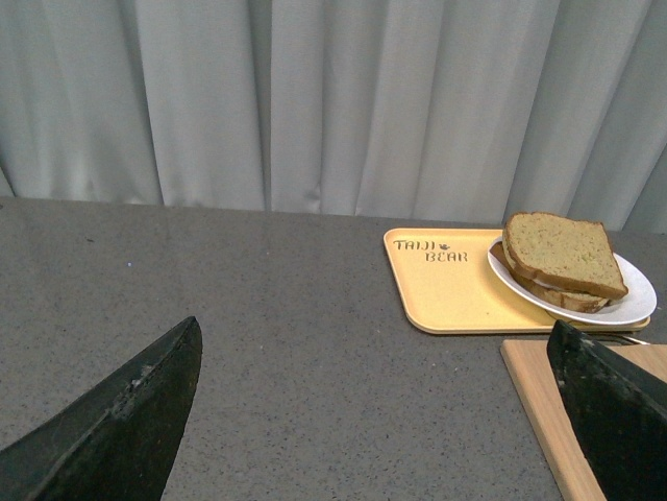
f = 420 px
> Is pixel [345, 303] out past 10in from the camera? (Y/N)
Y
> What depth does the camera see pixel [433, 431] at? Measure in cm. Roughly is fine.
37
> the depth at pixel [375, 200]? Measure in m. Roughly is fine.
0.71
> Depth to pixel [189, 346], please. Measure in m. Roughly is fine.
0.09
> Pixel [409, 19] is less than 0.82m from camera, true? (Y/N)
Y
